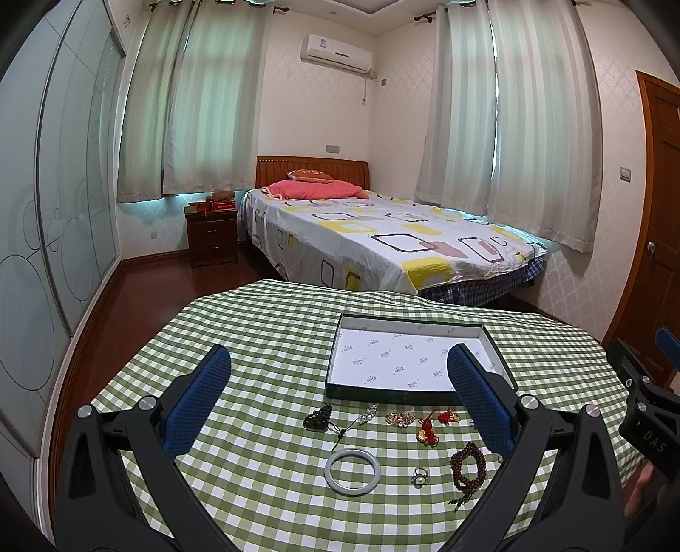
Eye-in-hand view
Tell me the distance from the camera to the spot at [525, 310].

It's about 1.58 metres away.

How far away does the spot at [281, 493] sit from the point where this was shot?

I'd estimate 0.21 metres.

please estimate depth for the spot at [264, 80]

The camera is 2.00 metres from the spot at [264, 80].

Tell me whether the spot at [389, 107] is closer to the camera than the spot at [308, 496]. (yes/no)

no

